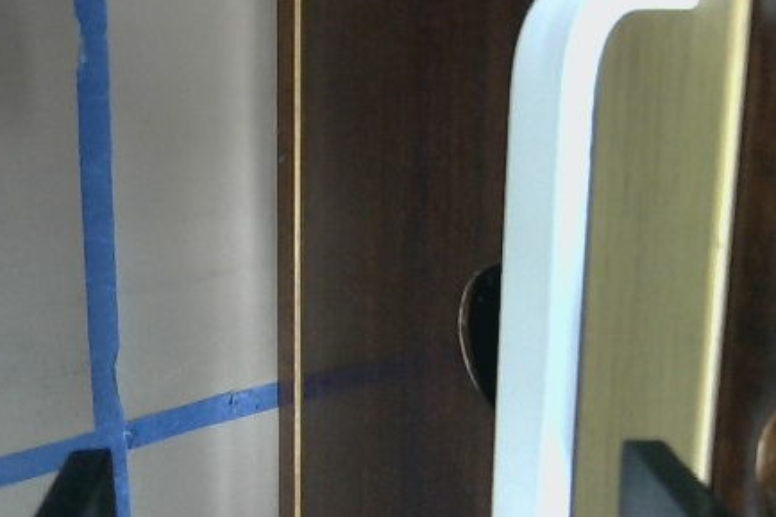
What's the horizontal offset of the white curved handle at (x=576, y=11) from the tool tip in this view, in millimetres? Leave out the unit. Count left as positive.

-32

